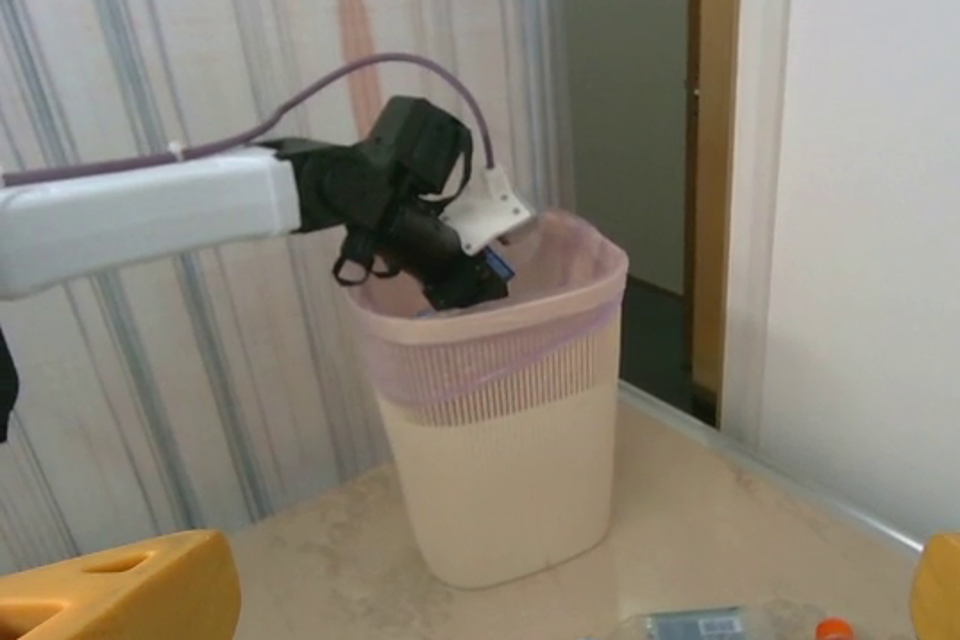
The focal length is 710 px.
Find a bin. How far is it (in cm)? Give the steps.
Location: (503, 460)
Edge pixels: (388, 438), (617, 369)
Apparent size = sqrt((617 - 388)**2 + (438 - 369)**2) = 239 px
True size ~ 21.2 cm
Distance from the camera = focal length * true size / apparent size = 710 * 21.2 / 239 = 63.0 cm
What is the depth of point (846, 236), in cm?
75.1
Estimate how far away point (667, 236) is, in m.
3.037
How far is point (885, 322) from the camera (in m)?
0.745
